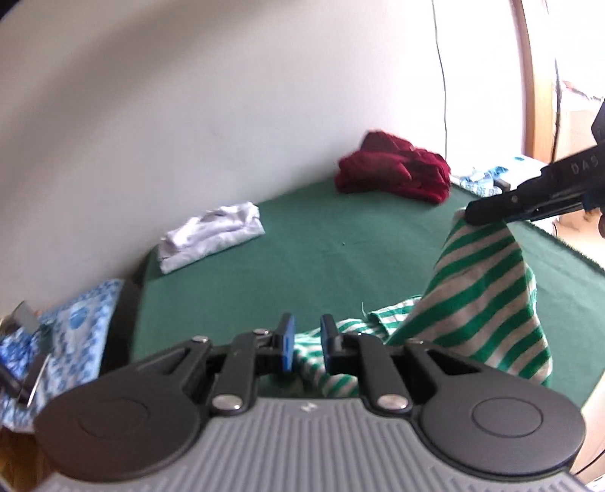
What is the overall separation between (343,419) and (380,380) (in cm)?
1.8

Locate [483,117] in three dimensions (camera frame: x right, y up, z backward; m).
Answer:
(0.708, 0.558, -0.913)

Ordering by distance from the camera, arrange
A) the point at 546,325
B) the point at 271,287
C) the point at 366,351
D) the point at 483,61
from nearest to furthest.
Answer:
1. the point at 366,351
2. the point at 546,325
3. the point at 271,287
4. the point at 483,61

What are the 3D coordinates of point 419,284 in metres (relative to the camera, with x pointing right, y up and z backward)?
(0.154, -0.046, -0.382)

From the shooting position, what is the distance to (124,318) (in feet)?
2.403

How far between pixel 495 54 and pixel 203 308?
140.3 cm

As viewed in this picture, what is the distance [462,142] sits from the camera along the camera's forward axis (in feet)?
3.040

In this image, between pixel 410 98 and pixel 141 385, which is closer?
pixel 141 385

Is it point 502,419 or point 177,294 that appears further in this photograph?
point 177,294

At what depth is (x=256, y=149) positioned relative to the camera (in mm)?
702

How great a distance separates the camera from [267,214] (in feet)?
2.221

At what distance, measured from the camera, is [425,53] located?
0.708 metres

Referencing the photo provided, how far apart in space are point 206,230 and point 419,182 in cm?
49.3

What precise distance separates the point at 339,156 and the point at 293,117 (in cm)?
17.9

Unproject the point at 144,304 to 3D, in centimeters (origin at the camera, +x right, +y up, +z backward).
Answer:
(-33.1, -10.1, -47.6)

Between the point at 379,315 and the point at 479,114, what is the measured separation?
105.6 cm

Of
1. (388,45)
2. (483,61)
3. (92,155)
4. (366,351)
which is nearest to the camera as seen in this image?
(366,351)

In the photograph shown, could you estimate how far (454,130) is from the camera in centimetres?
88.6

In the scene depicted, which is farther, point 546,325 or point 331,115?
point 331,115

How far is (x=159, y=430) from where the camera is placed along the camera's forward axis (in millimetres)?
44

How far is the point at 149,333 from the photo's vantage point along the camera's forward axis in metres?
0.403

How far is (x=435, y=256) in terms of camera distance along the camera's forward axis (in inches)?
16.67

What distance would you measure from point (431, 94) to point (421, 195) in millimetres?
494
